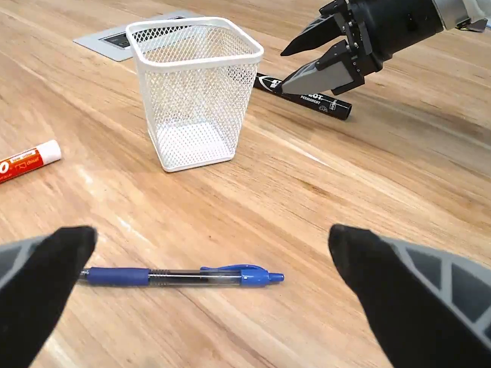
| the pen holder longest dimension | 136 mm |
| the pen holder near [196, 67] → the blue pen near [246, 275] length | 146 mm |
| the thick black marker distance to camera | 423 mm |
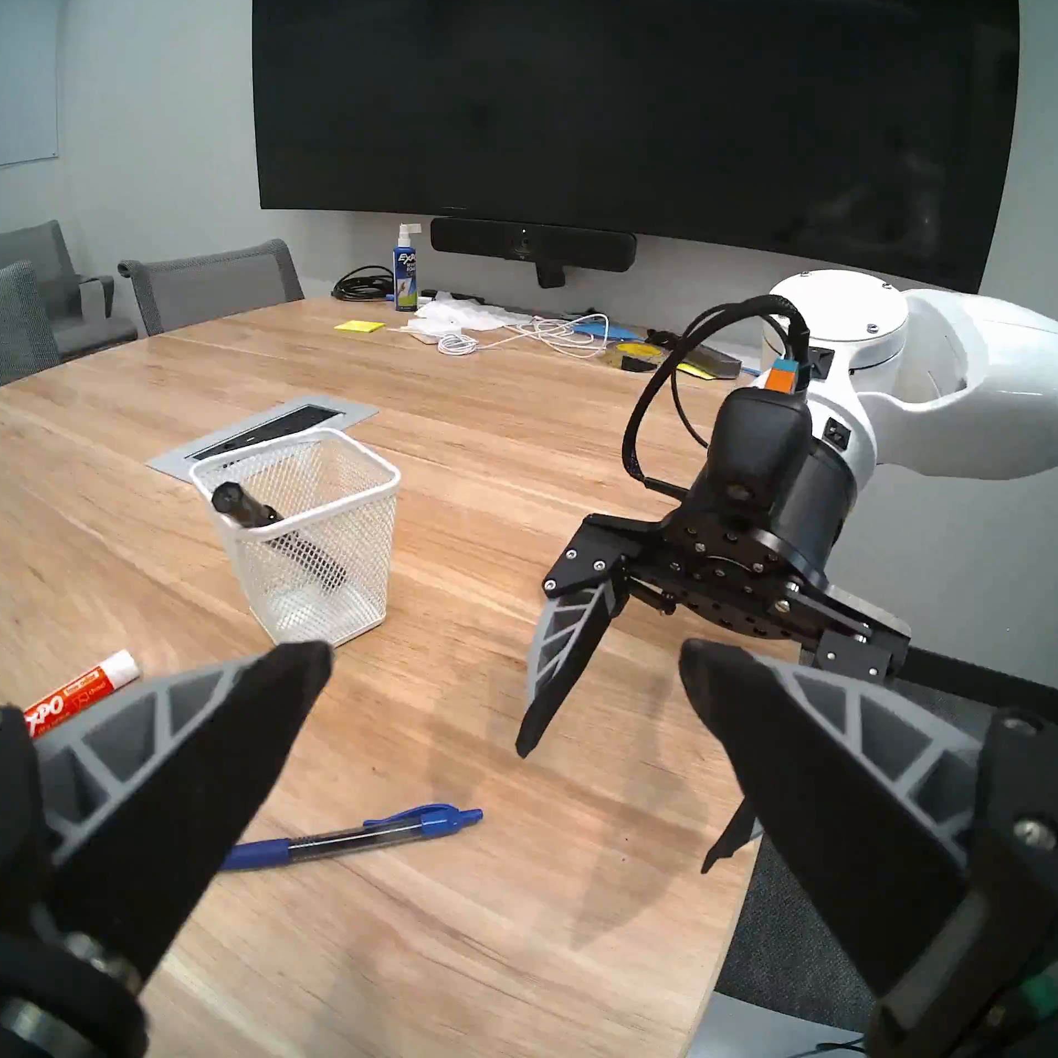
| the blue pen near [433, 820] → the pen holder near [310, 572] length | 138 mm |
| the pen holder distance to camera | 282 mm |
